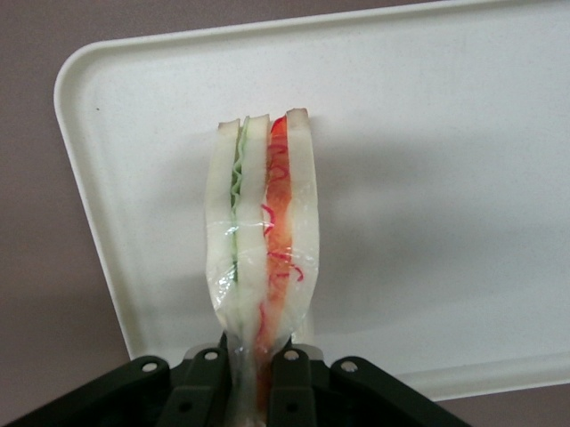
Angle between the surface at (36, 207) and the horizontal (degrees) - 0°
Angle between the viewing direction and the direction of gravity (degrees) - 16°
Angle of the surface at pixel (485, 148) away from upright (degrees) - 89°
